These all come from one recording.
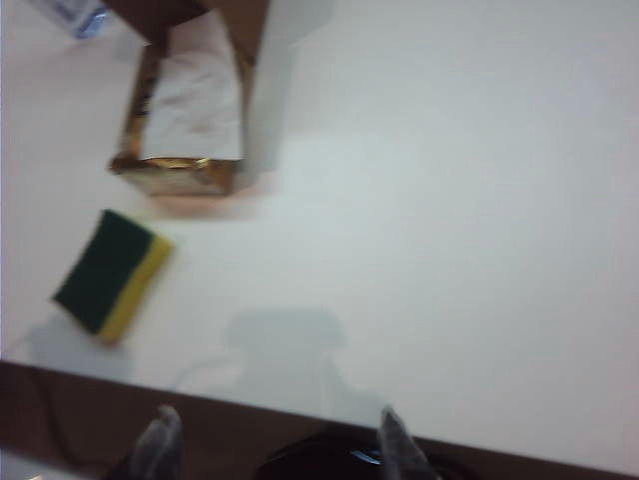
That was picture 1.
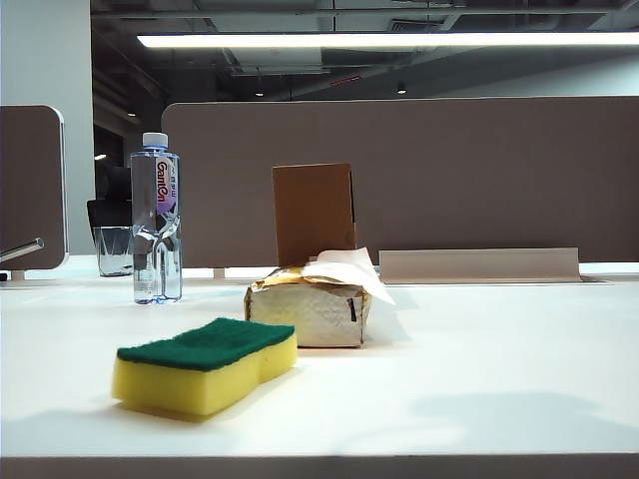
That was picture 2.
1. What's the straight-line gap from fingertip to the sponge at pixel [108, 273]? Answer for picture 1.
14.2 inches.
